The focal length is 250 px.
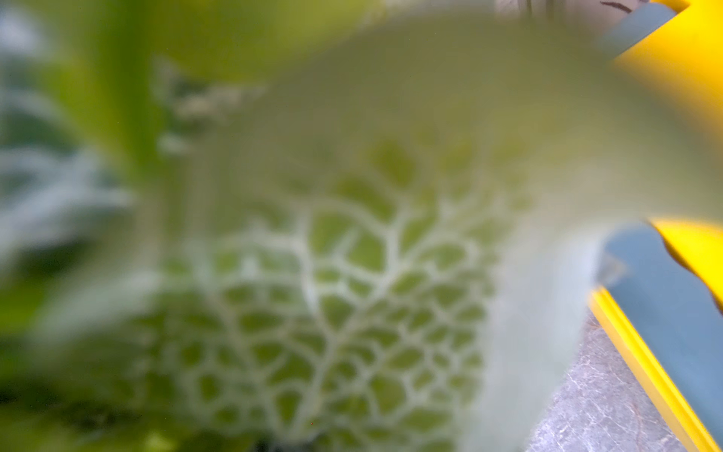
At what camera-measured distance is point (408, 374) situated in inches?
1.81

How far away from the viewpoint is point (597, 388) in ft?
0.68

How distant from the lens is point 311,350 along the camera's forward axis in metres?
0.04

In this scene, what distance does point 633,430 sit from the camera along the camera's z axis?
0.628 feet

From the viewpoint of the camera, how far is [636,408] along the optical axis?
19.2 centimetres

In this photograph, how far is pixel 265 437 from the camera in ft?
0.14

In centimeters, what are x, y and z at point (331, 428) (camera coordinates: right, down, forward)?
(-0.6, 3.3, 4.3)

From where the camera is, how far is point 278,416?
41 millimetres

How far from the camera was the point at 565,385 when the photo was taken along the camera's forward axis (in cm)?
21.8

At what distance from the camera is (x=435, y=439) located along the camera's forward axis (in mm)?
63
